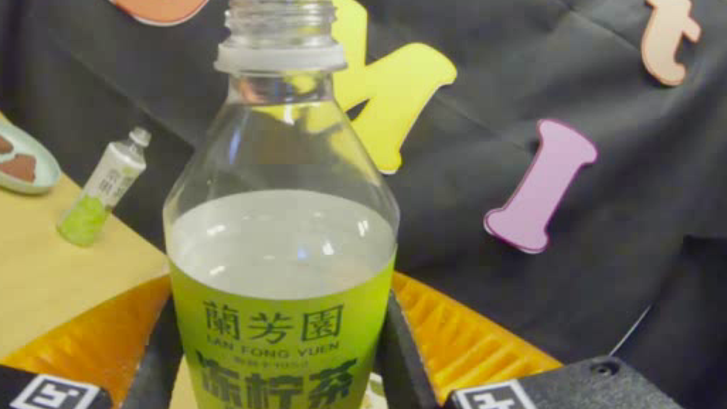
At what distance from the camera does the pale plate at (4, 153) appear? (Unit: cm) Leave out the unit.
58.7
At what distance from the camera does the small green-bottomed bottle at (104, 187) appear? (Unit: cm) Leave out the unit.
53.6
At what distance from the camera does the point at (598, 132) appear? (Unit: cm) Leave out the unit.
88.5
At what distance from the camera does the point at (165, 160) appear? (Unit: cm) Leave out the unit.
80.6
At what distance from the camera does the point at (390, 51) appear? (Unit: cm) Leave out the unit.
85.4
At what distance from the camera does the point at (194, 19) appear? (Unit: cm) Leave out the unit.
78.1
